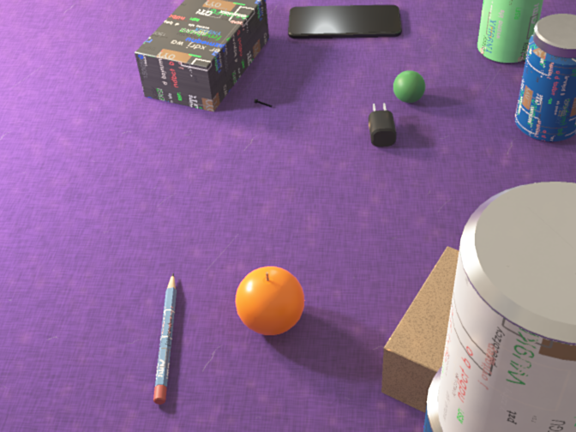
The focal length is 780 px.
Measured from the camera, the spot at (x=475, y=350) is 27.2 centimetres away.
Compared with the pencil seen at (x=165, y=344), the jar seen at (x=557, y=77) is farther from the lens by 11.5 centimetres.
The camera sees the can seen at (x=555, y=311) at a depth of 24.3 centimetres.
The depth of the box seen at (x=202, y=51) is 95.9 centimetres.
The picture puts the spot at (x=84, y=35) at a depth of 112.5 centimetres.
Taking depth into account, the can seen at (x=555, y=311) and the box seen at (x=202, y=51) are 77.6 centimetres apart.
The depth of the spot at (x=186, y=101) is 98.8 centimetres.
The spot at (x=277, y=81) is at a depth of 102.3 centimetres.
